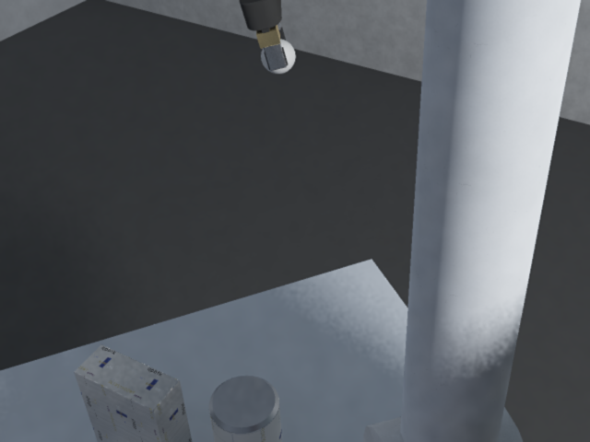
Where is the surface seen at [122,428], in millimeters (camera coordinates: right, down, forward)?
(-173, 208, 737)

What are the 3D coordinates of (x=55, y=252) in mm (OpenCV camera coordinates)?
(-791, 105, 2428)

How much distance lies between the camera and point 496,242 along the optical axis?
0.43m

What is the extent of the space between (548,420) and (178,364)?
1.25m

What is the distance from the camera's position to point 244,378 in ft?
2.60

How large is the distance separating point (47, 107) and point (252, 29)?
2.58 metres

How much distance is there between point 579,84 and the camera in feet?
9.40

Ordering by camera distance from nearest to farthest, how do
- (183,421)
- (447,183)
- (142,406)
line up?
1. (447,183)
2. (142,406)
3. (183,421)

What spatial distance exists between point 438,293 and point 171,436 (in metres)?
0.38

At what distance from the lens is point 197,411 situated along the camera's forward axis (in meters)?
0.89

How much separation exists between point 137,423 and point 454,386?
34.5 cm

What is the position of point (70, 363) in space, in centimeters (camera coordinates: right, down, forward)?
(-29.3, 18.6, 95.9)

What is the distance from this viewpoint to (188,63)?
346.4 cm

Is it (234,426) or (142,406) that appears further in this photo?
(234,426)

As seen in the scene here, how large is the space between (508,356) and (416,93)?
277.7 centimetres

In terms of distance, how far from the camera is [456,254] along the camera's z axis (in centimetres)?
43.8

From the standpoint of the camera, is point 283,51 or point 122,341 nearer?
point 283,51

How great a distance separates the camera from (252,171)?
9.040ft

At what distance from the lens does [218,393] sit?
2.548ft

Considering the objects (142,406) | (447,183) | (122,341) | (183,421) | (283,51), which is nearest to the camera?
(447,183)

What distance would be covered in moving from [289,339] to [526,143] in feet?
2.08

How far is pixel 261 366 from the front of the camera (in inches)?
37.16
